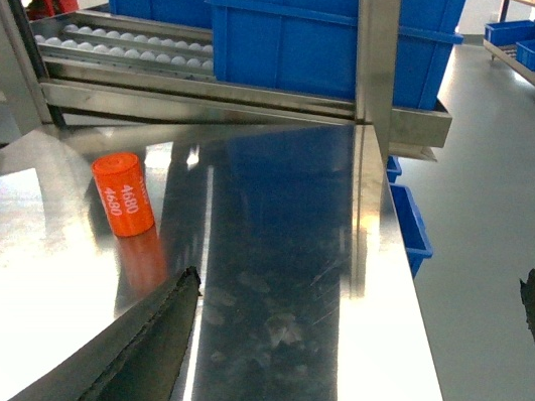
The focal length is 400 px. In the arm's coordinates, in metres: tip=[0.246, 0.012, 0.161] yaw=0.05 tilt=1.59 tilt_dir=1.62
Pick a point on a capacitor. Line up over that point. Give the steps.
Capacitor: at (122, 194)
Going straight down, the gripper lands: below the image
Gap right in the image ≈ -0.221 m
Gap up in the image ≈ 0.284 m
Image right, in the arm's axes = (cos(yaw), sin(yaw)) = (cos(0.05), sin(0.05)) = (0.999, 0.050)
Image up, in the arm's axes = (-sin(yaw), cos(yaw)) = (-0.050, 0.999)
Move = gap right × image right + gap up × image up = -0.221 × (0.999, 0.050) + 0.284 × (-0.050, 0.999) = (-0.235, 0.273) m
Goal = tip + move = (0.246, 0.012) + (-0.235, 0.273) = (0.011, 0.285) m
Length of the move = √((-0.235)² + 0.273²) = 0.360 m
Lined up to begin with (within 0.02 m)? 0.360 ≥ 0.02, so no
